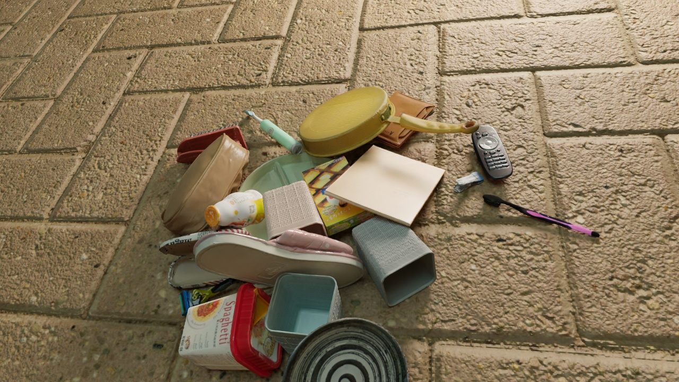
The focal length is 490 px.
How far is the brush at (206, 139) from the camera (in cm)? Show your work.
Edge pixels: (176, 153), (243, 135)
True size across the view ≈ 14.4 cm
Size in pixels = √((243 − 176)² + (153 − 135)²) = 69 px
Depth = focal length × true size / size in pixels = 490 × 14.4 / 69 = 102.3 cm
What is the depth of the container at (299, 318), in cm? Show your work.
Edge pixels: (290, 273), (290, 353)
True size across the view ≈ 11.8 cm
Size in pixels = 353 − 273 = 80 px
Depth = focal length × true size / size in pixels = 490 × 11.8 / 80 = 72.3 cm
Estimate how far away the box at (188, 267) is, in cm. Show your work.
Edge pixels: (159, 249), (250, 234)
True size across the view ≈ 15.7 cm
Size in pixels = √((250 − 159)² + (249 − 234)²) = 92 px
Depth = focal length × true size / size in pixels = 490 × 15.7 / 92 = 83.6 cm
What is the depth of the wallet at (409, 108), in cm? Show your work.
Edge pixels: (413, 97), (394, 148)
True size across the view ≈ 11.0 cm
Size in pixels = √((413 − 394)² + (148 − 97)²) = 54 px
Depth = focal length × true size / size in pixels = 490 × 11.0 / 54 = 99.8 cm
